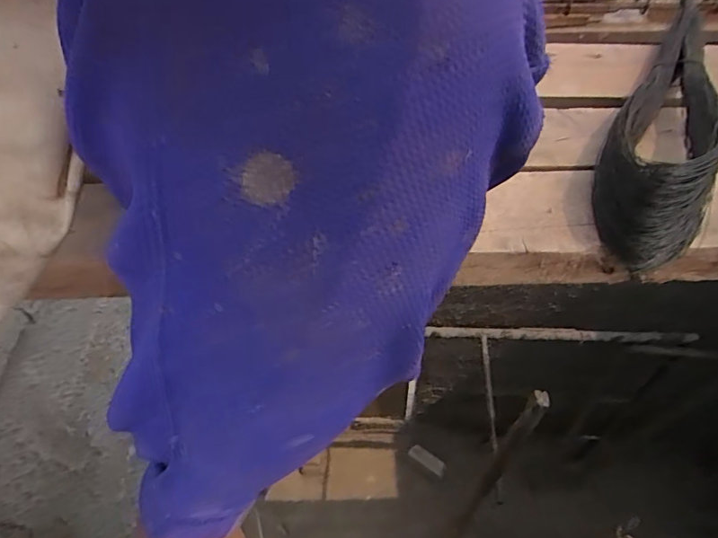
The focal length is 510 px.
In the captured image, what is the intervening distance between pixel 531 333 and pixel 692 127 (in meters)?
1.787

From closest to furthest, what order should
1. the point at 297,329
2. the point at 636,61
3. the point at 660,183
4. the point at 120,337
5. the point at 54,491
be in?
the point at 297,329
the point at 660,183
the point at 636,61
the point at 54,491
the point at 120,337

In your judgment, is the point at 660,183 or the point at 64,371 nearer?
the point at 660,183

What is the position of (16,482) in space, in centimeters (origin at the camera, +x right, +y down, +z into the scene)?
(-53.8, 33.6, 83.2)

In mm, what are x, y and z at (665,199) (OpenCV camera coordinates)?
(242, -55, 386)

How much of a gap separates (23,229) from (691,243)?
47.3cm

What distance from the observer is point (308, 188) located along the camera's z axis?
10.1 centimetres

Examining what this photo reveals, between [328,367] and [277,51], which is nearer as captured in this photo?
[277,51]

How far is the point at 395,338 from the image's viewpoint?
0.484 ft

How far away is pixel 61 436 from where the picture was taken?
941mm

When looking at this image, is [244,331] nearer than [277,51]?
No

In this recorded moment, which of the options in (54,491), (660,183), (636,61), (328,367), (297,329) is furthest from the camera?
(54,491)

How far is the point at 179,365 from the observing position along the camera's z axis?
0.163m

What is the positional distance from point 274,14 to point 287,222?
3.9cm

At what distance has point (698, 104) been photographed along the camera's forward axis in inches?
19.71

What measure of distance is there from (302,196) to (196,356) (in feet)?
0.249

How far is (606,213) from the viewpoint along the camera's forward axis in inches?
17.28

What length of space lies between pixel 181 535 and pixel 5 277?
0.706 ft

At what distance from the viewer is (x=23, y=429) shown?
2.774 feet

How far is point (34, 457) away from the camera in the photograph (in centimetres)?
86.9

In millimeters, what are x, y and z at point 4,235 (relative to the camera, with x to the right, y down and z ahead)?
(-137, -13, 203)

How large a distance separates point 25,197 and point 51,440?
2.874 ft

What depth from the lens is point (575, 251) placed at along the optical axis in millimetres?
433
